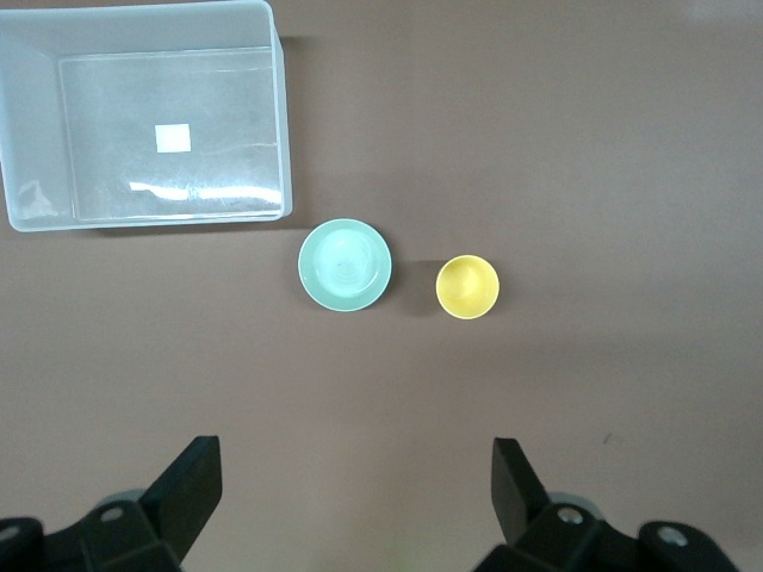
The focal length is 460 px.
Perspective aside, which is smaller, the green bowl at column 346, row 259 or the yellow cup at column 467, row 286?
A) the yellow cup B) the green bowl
A) the yellow cup
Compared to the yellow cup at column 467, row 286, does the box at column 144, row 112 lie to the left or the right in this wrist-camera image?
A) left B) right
A) left
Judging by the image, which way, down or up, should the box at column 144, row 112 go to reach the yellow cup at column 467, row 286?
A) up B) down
B) down
